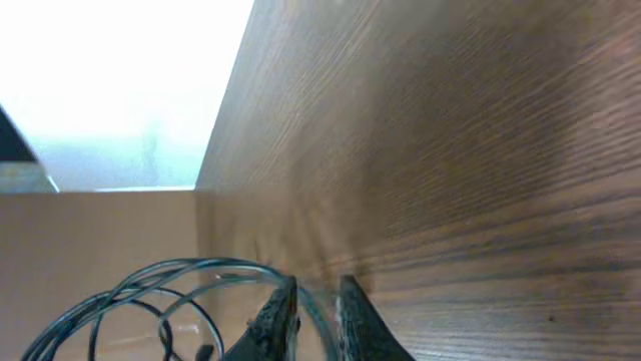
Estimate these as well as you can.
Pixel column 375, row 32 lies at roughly 21 centimetres from the camera.
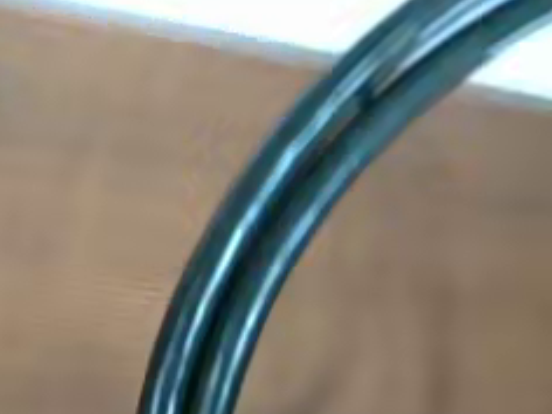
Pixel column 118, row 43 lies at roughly 28 centimetres from the camera.
